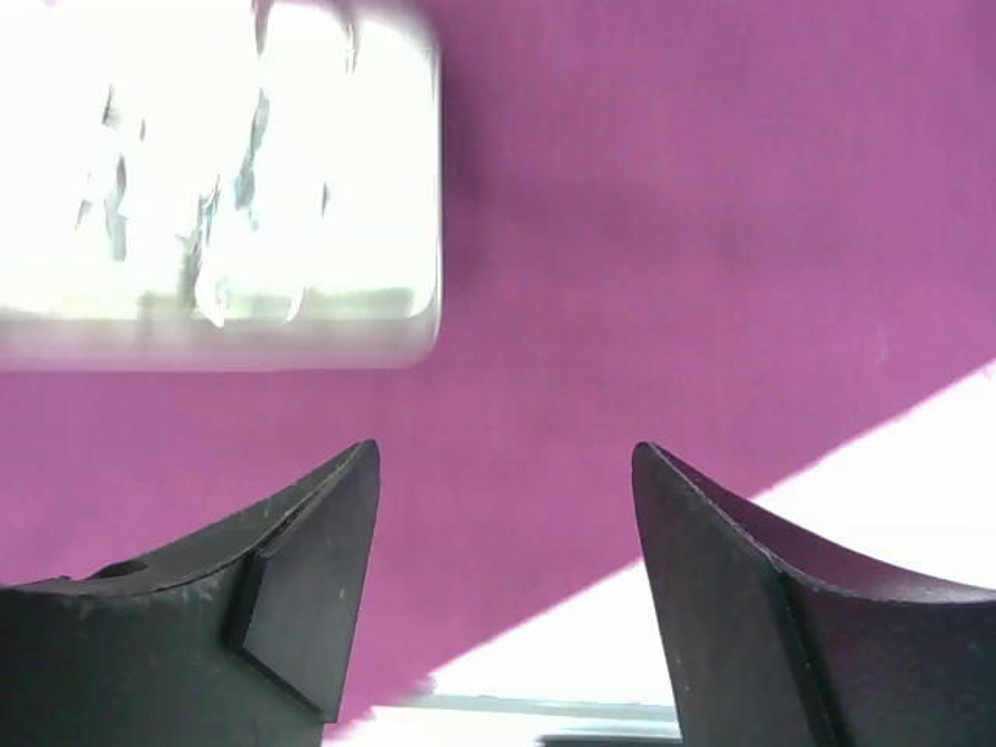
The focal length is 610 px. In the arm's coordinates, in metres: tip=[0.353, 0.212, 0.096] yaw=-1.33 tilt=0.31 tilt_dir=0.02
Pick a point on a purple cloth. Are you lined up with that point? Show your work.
Purple cloth: at (721, 210)
Where the gripper would land: (489, 303)
Gap right in the image ≈ 0.080 m
Gap up in the image ≈ 0.033 m
Image right, in the arm's axes = (cos(yaw), sin(yaw)) = (cos(-1.33), sin(-1.33)) = (0.238, -0.971)
Image up, in the arm's axes = (-sin(yaw), cos(yaw)) = (0.971, 0.238)
Move = gap right * image right + gap up * image up = 0.080 * (0.238, -0.971) + 0.033 * (0.971, 0.238) = (0.051, -0.070) m
Target = tip + move = (0.353, 0.212) + (0.051, -0.070) = (0.404, 0.142) m
Distance to move = sqrt(0.051^2 + (-0.070)^2) = 0.087 m
Lined up (within 0.02 m)? 0.087 >= 0.02, so no
